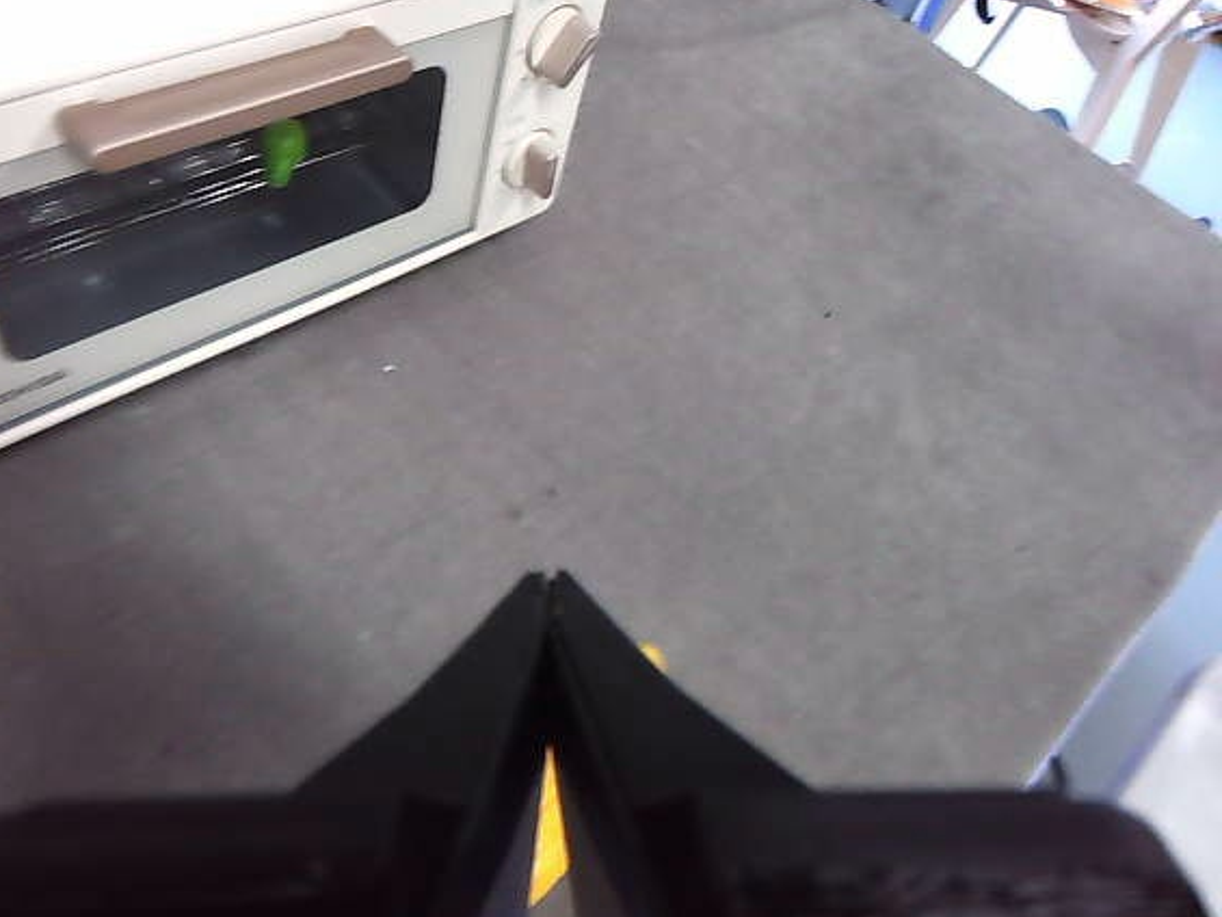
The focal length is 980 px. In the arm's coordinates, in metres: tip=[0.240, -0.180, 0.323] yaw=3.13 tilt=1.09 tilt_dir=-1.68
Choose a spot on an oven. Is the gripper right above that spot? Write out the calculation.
Oven: pixel (226, 210)
Going straight down, the gripper lands: below the image
Offset right in the image ≈ -0.111 m
Offset up in the image ≈ 0.299 m
Image right, in the arm's axes = (cos(yaw), sin(yaw)) = (cos(3.13), sin(3.13)) = (-1.000, 0.012)
Image up, in the arm's axes = (-sin(yaw), cos(yaw)) = (-0.012, -1.000)
Move = offset right × image right + offset up × image up = -0.111 × (-1.000, 0.012) + 0.299 × (-0.012, -1.000) = (0.107, -0.300) m
Goal = tip + move = (0.240, -0.180) + (0.107, -0.300) = (0.347, -0.480) m
Length of the move = √(0.107² + (-0.300)²) = 0.319 m
Lined up (within 0.02 m)? 0.319 ≥ 0.02, so no
